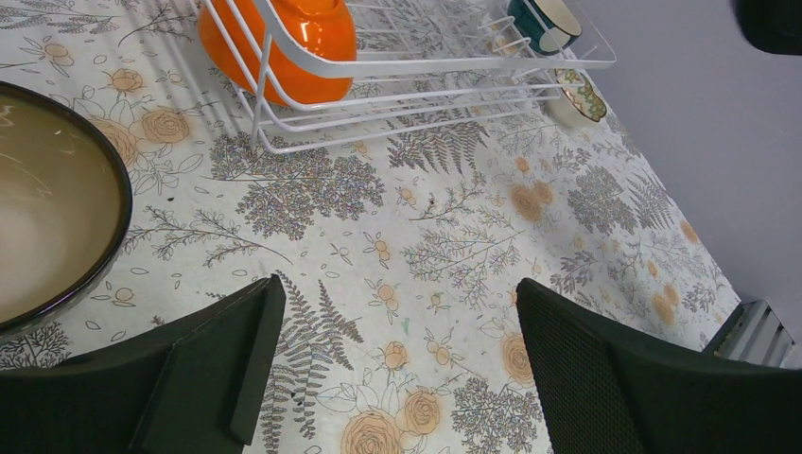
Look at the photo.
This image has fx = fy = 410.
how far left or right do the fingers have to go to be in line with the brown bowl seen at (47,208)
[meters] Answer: Close to 0.168 m left.
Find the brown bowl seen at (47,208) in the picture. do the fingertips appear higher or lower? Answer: In the picture, the fingertips appear lower than the brown bowl seen at (47,208).
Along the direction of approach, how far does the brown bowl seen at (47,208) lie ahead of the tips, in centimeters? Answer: Close to 5.0 cm.
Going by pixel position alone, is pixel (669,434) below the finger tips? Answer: Yes.
